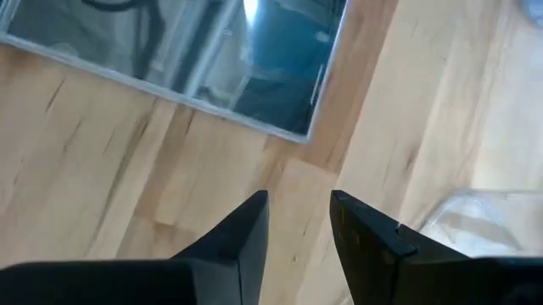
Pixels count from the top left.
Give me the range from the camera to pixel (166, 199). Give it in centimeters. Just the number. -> 12.5
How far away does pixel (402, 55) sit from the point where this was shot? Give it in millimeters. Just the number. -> 161
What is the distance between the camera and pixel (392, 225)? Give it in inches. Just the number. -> 2.9
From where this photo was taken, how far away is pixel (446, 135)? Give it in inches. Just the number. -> 6.7
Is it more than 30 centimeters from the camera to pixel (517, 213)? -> Nope
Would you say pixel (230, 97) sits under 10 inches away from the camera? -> Yep
